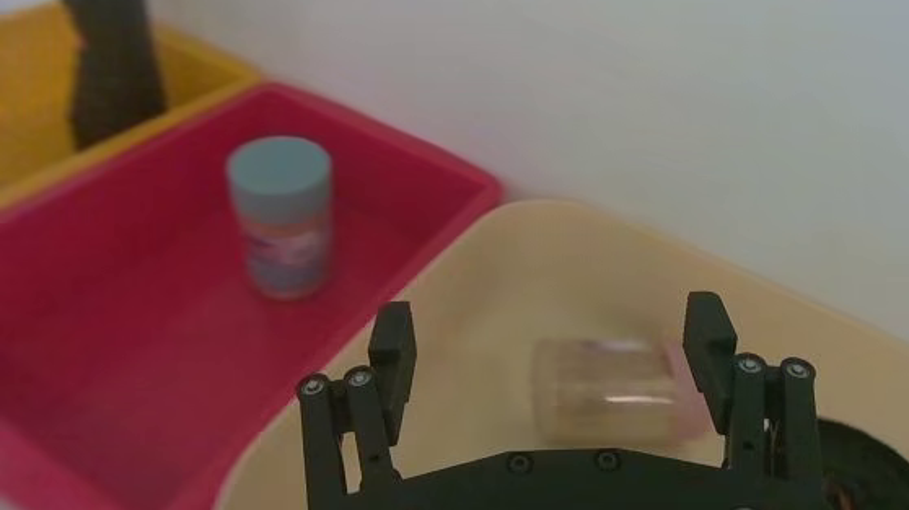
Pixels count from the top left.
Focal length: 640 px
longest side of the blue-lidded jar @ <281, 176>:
8.8 cm.
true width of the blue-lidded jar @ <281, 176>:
4.5 cm.
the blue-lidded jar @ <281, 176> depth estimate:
31.4 cm.
